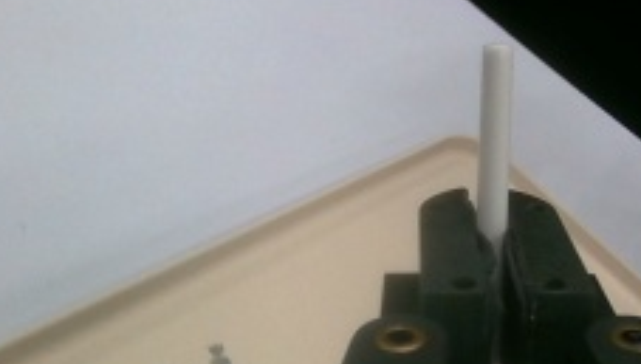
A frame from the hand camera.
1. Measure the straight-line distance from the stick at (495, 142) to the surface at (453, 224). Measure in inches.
0.6 inches
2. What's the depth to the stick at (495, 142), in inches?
3.8 inches
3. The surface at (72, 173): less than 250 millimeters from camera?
no
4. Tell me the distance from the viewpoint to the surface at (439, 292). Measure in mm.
77 millimeters
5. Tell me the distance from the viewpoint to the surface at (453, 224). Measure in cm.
9.9 centimeters
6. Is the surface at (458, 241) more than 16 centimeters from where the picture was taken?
no
